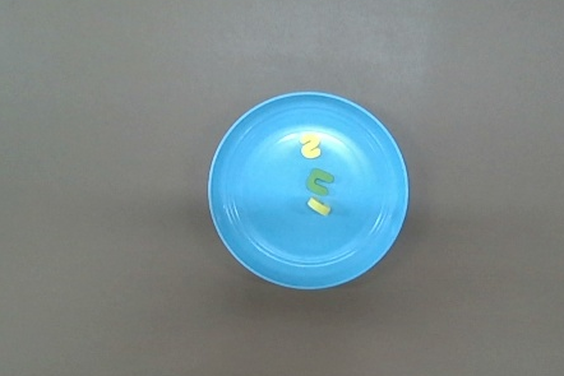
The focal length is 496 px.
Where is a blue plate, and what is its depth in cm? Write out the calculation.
Position in the image: (261, 236)
Edge pixels: (209, 190), (409, 190)
Size in pixels = 409 − 209 = 200 px
Physical size ≈ 19.8 cm
Distance = focal length × physical size / size in pixels = 496 × 19.8 / 200 = 49.1 cm
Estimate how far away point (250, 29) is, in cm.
48.3
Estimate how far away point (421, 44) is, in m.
0.483
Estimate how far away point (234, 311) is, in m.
0.538
